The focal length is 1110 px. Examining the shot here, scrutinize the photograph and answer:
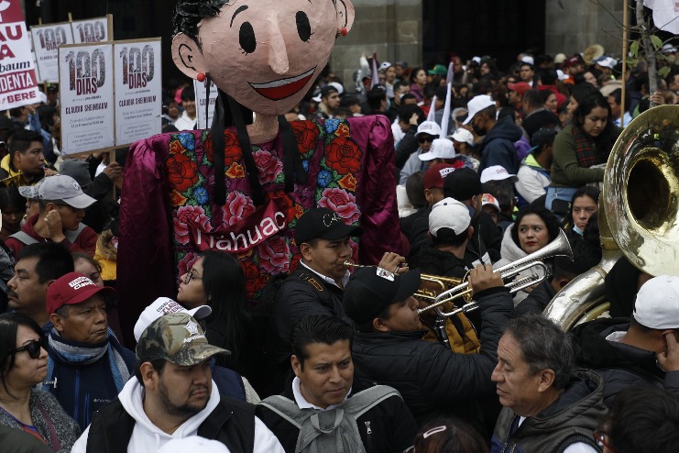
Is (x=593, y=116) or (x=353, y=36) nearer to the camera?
(x=593, y=116)

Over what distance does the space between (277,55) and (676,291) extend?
2058 mm

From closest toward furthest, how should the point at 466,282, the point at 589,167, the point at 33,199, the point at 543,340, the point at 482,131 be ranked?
the point at 543,340 < the point at 466,282 < the point at 33,199 < the point at 589,167 < the point at 482,131

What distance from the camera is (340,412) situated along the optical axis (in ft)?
12.1

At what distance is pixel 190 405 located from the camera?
3.41 m

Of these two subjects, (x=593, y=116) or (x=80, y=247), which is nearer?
(x=80, y=247)

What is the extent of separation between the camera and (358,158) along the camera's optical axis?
5391mm

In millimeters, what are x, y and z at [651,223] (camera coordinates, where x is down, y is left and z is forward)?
(-14, -1317, 4675)

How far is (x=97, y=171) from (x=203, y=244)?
368cm

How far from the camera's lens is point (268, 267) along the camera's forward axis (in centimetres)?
523

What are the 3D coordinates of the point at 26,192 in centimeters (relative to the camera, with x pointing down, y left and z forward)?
(-19, 174, 619)

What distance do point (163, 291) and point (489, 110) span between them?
5.44 meters

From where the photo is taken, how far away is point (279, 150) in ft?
17.1

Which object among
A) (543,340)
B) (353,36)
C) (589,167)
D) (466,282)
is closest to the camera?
(543,340)

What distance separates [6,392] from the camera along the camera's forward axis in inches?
149

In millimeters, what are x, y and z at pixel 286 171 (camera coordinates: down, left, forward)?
(-254, 248, 5185)

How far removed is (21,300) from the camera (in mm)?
4658

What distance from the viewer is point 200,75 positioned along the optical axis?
5.15m

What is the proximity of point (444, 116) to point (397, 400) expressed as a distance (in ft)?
19.1

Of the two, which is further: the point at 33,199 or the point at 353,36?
the point at 353,36

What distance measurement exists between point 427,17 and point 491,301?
71.1ft

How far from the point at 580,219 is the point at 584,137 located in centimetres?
177

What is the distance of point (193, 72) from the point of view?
5.20 m
